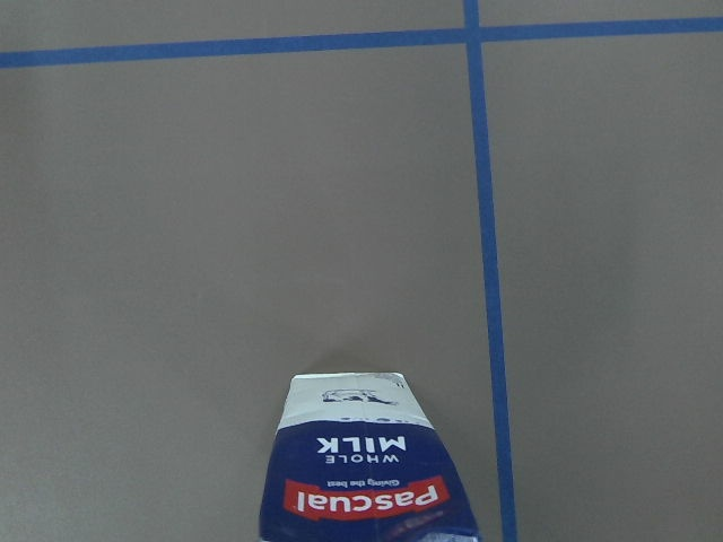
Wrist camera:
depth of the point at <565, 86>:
35.6 cm
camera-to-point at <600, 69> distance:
35.7 cm
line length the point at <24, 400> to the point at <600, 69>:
44.0 cm
